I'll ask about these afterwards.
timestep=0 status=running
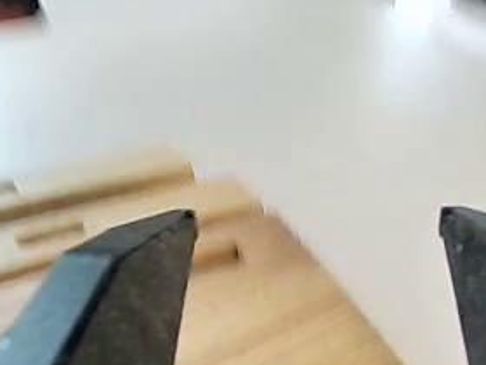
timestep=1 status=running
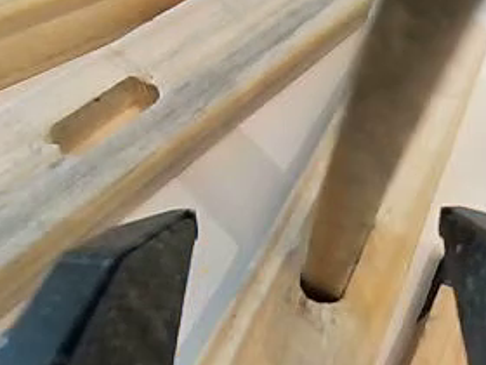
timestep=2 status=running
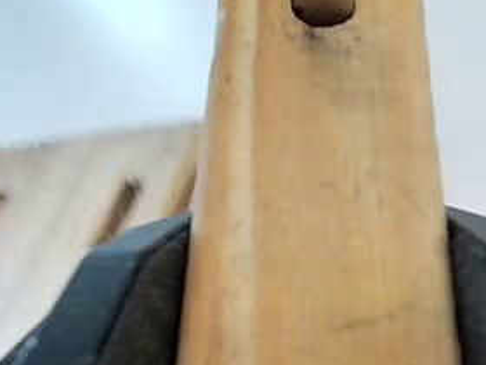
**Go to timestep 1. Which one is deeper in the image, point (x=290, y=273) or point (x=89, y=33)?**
point (x=89, y=33)

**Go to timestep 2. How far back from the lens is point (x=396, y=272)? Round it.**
3 inches

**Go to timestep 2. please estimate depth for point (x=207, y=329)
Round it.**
3 inches

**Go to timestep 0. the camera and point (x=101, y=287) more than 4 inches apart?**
no

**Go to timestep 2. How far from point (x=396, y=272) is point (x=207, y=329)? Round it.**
1 inch

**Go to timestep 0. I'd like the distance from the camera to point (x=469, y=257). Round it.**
3 inches

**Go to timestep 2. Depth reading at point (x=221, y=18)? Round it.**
4 inches

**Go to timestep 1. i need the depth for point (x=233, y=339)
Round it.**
5 inches

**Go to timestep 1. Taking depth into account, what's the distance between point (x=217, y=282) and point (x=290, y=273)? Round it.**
1 inch

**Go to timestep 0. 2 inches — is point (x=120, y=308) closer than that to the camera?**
no

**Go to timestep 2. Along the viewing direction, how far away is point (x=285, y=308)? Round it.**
3 inches

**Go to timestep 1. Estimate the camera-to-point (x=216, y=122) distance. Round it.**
6 inches

